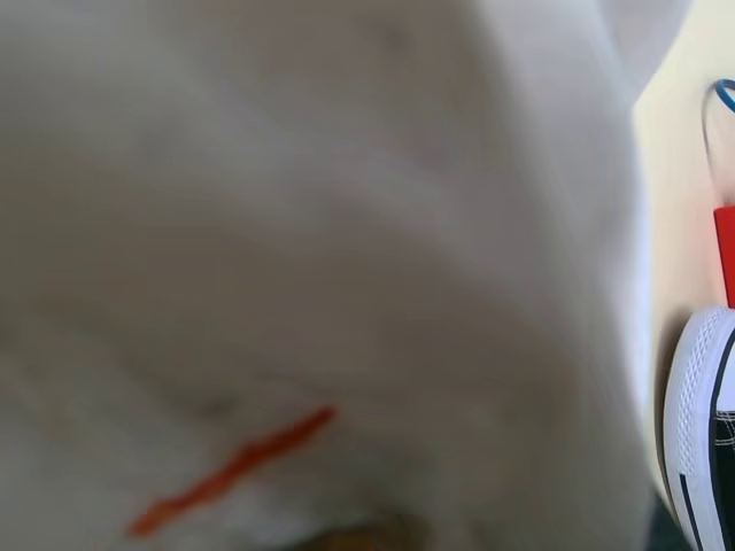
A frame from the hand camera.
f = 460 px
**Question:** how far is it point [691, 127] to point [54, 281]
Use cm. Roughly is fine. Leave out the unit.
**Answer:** 41

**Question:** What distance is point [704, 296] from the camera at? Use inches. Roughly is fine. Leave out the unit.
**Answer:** 13

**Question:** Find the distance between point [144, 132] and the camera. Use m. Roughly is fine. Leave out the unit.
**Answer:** 0.16

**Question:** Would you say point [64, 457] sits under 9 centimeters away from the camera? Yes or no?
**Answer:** No

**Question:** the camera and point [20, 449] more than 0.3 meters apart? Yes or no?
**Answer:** No

